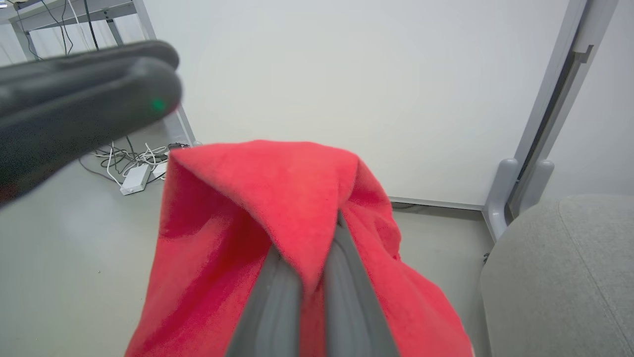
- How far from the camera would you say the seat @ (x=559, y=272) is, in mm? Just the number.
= 274
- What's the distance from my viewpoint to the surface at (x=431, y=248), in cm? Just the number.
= 68.9
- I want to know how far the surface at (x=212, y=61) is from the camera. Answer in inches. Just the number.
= 26.3
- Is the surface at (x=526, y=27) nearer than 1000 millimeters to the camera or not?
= Yes
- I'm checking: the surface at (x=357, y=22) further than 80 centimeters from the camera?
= No
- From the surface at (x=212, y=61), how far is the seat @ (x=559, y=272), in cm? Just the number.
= 82.7
